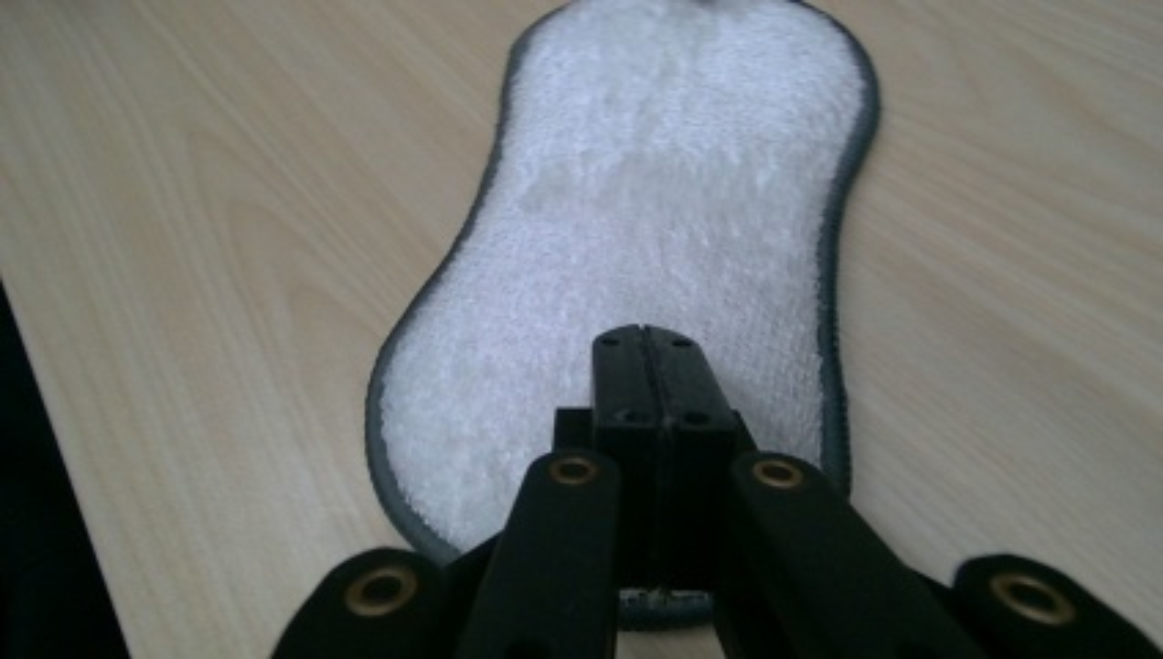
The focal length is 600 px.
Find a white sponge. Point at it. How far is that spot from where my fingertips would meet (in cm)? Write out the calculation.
Where the fingertips would meet: pixel (627, 364), depth ≈ 11.2 cm
White sponge: pixel (684, 133), depth ≈ 16.0 cm
Ahead = object depth − fingertip depth = 16.0 − 11.2 = 4.8 cm
Right of the fingertips ≈ 1.9 cm
Down from the fingertips ≈ -5.9 cm
Distance = √(ahead² + right² + down²) = √(4.8² + 1.9² + (-5.9)²) = 7.8 cm
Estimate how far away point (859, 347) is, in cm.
13.2
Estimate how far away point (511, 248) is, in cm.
15.3
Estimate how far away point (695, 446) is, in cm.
7.4
